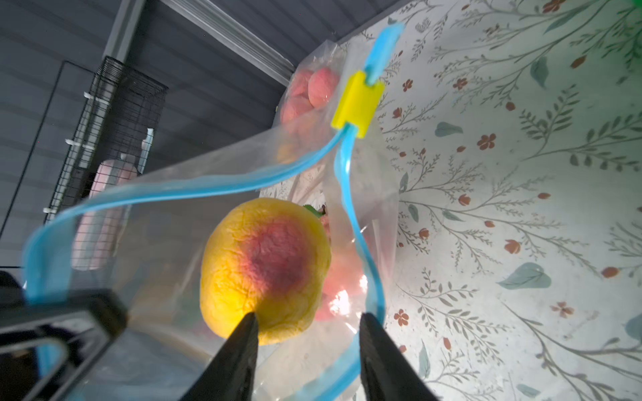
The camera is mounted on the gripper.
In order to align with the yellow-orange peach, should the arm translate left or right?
Left
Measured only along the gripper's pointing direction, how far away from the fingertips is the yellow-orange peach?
0.5 inches
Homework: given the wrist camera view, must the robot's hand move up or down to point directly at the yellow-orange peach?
Up
